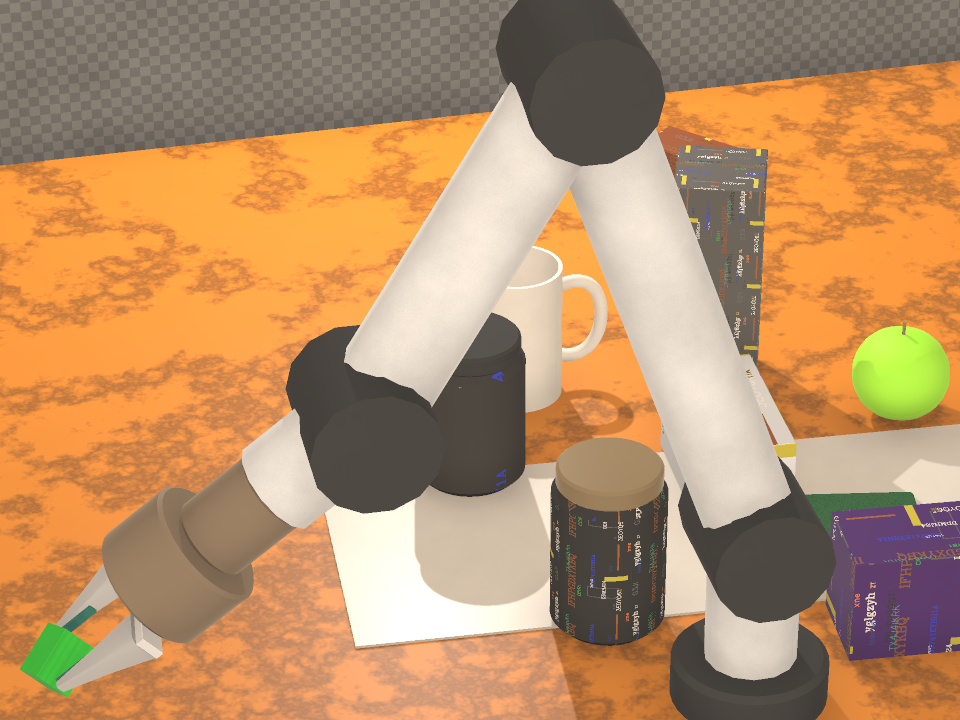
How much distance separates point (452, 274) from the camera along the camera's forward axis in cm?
172.8

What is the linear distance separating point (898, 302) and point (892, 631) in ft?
1.602

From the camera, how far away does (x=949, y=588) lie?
6.570 feet

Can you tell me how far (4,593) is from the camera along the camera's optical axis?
2.094 meters

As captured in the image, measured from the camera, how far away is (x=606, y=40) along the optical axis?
168.0cm

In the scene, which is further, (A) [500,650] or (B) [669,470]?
(B) [669,470]

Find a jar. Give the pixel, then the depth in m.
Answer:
(484, 414), 2.153 m

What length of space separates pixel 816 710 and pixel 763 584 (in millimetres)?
115

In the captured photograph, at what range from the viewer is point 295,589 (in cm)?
209.7

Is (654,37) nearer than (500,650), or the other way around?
(500,650)

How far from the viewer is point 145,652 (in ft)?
5.882

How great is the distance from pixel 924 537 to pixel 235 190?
832 millimetres

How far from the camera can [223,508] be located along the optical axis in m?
1.782

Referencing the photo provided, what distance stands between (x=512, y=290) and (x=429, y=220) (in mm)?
504

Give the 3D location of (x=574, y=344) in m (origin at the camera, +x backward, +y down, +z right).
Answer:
(-2.386, -0.012, 0.074)

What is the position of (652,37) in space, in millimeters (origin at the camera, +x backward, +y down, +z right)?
(-2751, -291, 156)

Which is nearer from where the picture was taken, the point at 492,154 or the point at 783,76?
the point at 492,154

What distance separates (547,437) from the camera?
2.267 m
